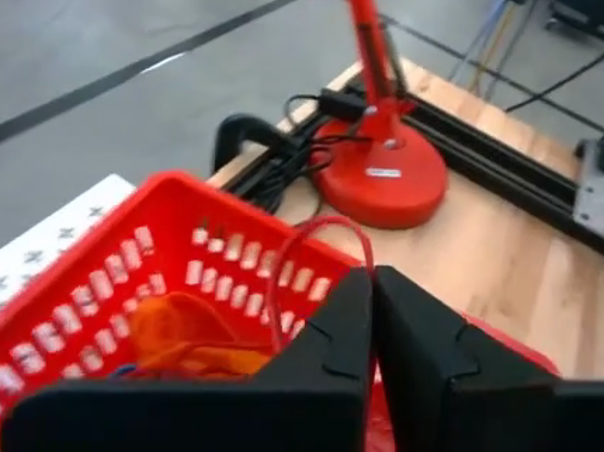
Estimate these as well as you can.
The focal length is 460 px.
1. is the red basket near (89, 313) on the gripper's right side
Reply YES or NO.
NO
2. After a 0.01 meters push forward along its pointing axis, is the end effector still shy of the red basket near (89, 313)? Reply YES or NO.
YES
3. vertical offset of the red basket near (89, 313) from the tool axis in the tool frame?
Just 0.027 meters down.
